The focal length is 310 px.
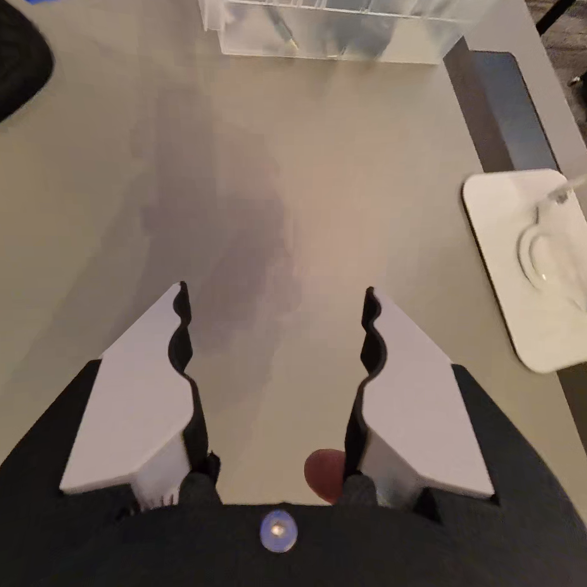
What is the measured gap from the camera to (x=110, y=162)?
0.27 m

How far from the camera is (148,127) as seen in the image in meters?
0.29

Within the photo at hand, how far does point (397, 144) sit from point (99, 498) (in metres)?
0.40

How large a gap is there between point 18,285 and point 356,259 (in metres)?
0.28

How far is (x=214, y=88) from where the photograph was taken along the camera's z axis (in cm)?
31.8

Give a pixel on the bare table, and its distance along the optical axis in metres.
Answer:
(106, 206), 0.258 metres

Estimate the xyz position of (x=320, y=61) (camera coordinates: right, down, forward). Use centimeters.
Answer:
(2.8, -25.2, 36.4)

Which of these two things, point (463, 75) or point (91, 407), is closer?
point (91, 407)

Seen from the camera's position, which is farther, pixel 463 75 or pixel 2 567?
pixel 463 75

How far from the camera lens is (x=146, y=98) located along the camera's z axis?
11.61 inches

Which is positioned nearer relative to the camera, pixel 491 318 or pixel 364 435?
pixel 364 435

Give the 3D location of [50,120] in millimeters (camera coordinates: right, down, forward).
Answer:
(-206, -145, 264)

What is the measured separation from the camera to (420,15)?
1.123 ft

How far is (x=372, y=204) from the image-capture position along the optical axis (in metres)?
0.33

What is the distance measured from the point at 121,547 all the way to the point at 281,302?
0.24 meters

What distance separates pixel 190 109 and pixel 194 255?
14.6cm

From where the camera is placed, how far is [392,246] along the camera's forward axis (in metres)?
0.33

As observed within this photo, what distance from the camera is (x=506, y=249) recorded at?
14.23 inches

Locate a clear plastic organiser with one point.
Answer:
(343, 8)
